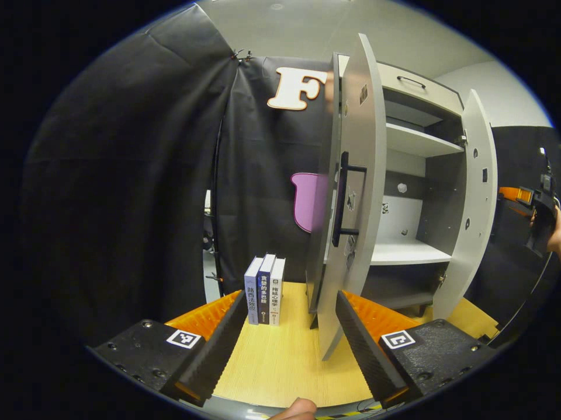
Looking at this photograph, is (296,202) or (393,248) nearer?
(393,248)

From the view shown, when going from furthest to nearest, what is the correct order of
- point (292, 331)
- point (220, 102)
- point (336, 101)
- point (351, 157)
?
point (220, 102), point (292, 331), point (336, 101), point (351, 157)

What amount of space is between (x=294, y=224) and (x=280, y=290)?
1.152 ft

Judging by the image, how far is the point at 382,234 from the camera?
0.715 m

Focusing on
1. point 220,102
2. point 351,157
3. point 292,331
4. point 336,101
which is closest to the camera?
point 351,157

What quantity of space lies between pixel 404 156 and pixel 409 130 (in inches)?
11.45

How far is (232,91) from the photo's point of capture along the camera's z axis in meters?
0.678

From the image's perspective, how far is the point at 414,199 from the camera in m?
0.674

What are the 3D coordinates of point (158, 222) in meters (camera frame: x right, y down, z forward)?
(-0.425, 0.046, 0.547)

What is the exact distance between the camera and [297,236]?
2.652 ft

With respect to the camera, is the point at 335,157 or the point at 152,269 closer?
the point at 335,157

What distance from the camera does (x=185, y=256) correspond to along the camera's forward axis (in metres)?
0.679

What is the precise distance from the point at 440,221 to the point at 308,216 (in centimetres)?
56.2

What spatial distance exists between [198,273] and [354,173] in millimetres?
771

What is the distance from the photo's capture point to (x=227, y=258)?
32.03 inches

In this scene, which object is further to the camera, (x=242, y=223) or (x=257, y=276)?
(x=242, y=223)

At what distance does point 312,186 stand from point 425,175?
0.537 m

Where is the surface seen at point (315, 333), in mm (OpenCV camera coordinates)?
(110, 478, 499)

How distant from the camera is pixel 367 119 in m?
0.213

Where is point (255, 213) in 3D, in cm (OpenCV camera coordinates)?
(-11.0, 1.6, 80.0)

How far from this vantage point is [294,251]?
824 millimetres

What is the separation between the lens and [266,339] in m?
0.471

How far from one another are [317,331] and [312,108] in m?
1.000
